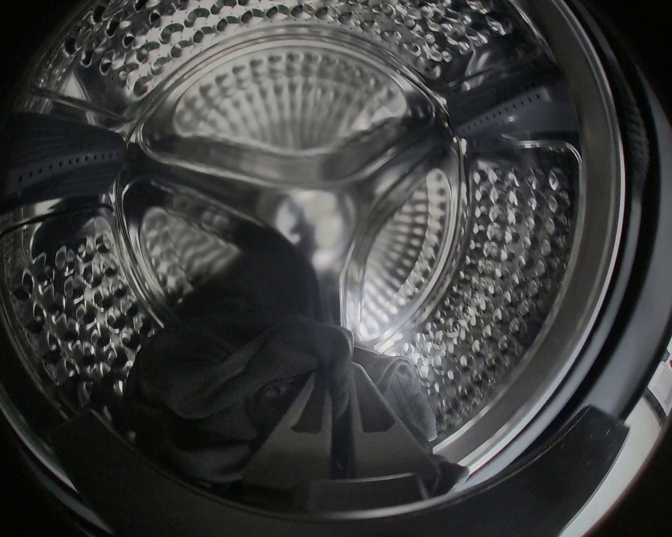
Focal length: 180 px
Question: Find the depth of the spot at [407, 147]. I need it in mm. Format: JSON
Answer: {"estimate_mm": 183}

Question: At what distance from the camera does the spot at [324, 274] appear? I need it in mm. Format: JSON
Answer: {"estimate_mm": 193}

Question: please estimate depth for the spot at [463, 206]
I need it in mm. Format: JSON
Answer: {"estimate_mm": 230}

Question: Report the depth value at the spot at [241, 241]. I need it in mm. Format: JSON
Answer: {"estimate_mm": 175}

